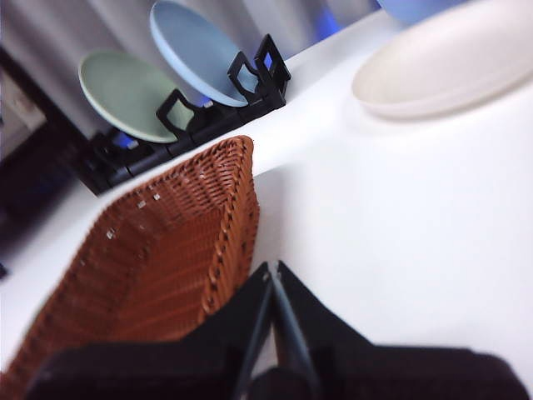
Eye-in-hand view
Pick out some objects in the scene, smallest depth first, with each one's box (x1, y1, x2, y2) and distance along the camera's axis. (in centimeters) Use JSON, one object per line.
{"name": "brown wicker basket", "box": [0, 137, 259, 399], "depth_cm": 39.2}
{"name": "light blue plate", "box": [150, 0, 257, 107], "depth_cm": 61.4}
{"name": "green plate", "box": [78, 51, 193, 143], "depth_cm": 66.5}
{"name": "black dish rack", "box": [77, 34, 291, 194], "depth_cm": 72.2}

